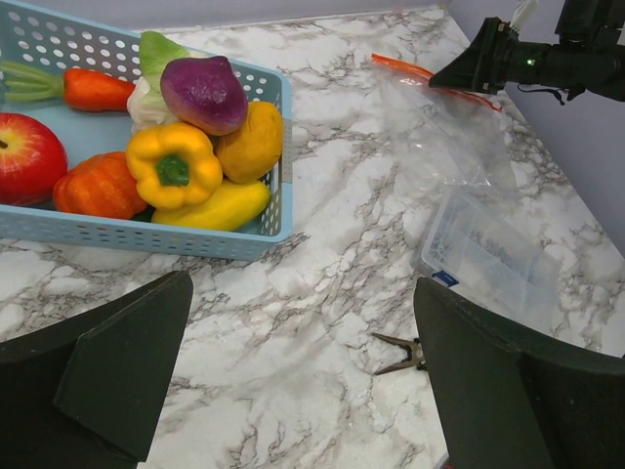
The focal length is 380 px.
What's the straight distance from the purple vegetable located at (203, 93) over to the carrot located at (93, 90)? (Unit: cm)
~16.9 centimeters
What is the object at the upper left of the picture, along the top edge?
It is a light blue plastic basket with holes in its sides.
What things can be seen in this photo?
A blue basket of fruit and vegetables, a clear plastic bag, a clear plastic box, a pair of pliers and black robot grippers on a marble-patterned surface.
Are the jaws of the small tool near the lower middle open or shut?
The jaws of the tool are open.
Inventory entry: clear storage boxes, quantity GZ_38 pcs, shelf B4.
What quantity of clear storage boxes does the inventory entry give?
GZ_38 pcs
